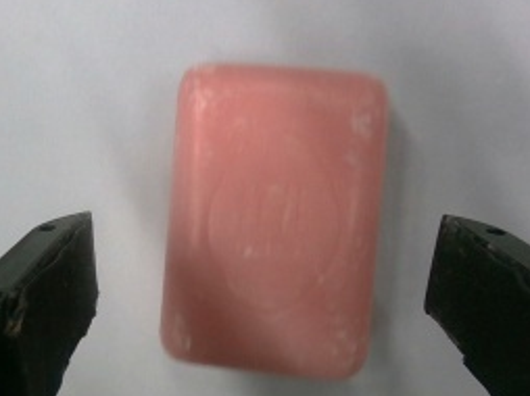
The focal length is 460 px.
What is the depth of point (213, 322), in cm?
11.3
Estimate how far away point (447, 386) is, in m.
0.140
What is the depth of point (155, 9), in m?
0.141
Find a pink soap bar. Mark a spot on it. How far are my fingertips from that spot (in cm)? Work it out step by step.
Where the fingertips would meet: pixel (252, 246), depth ~ 11.2 cm
Pink soap bar: pixel (272, 219), depth ~ 11.1 cm
Forward = object depth - fingertip depth = 11.1 - 11.2 = -0.1 cm
Right of the fingertips ~ 0.5 cm
Down from the fingertips ~ -0.7 cm
Total distance = sqrt(forward**2 + right**2 + down**2) = sqrt((-0.1)**2 + 0.5**2 + (-0.7)**2) = 0.9 cm
